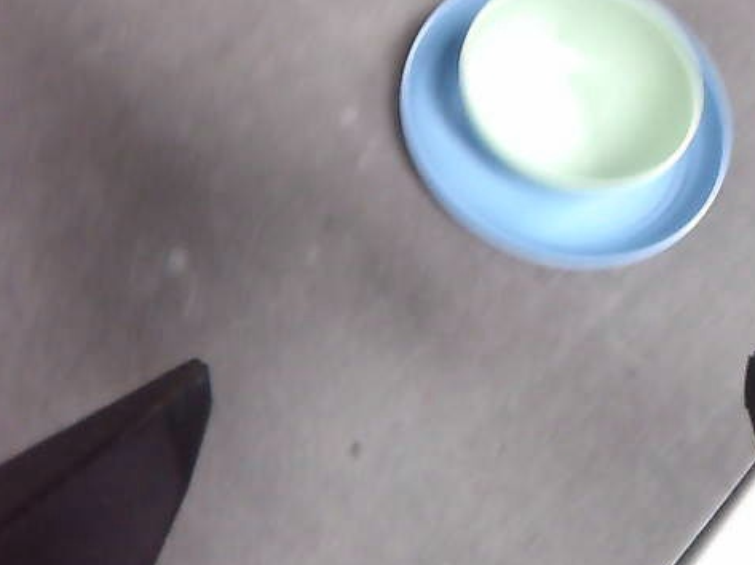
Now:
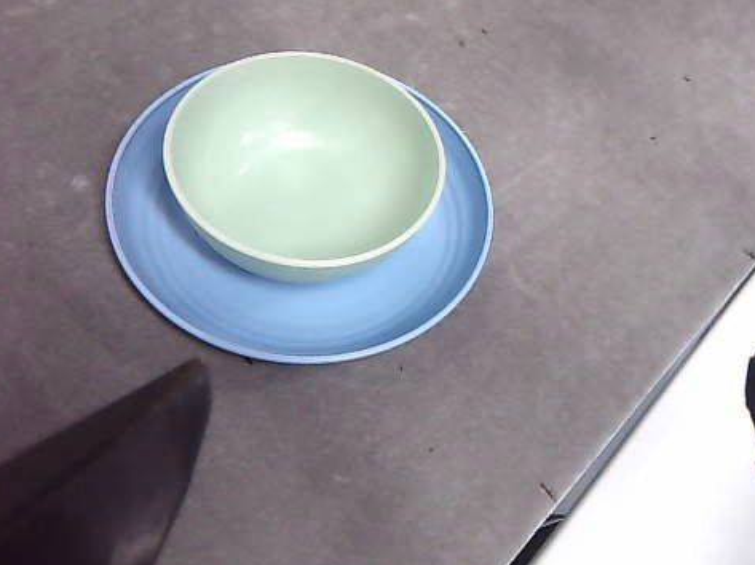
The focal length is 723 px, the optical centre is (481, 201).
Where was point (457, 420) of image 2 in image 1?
[557, 511]
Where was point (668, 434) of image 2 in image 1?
out of view
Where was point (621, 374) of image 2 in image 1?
[724, 451]
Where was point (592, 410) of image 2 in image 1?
[693, 494]
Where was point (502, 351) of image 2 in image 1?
[602, 431]
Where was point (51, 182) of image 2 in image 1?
[150, 264]
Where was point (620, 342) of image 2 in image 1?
[724, 415]
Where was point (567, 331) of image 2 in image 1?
[669, 404]
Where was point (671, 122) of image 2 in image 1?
out of view
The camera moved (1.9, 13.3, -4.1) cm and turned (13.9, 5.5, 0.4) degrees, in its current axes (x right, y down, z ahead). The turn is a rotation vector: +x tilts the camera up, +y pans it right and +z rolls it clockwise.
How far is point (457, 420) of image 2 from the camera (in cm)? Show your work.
In image 1: (557, 511)
Lens distortion: small
Corrected for the turn = (557, 511) rotated by (-13.9, -5.5, -0.4) degrees = (496, 745)
Disparity in y = 745 − 420 = 325 px
Pixels from centre = 745 − 201 = 544 px
Depth = (focal length × move down − pixels from centre × move ahead) ÷ disparity = (723 × 13.3 − 544 × (-4.1)) ÷ 325 = (9615.9 − (-2230.4)) ÷ 325 = 11846.3 ÷ 325 = 36.5 cm
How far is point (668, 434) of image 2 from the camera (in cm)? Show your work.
In image 1: out of view, so can't triangulate
Depth by eye ≈ 39.3 cm
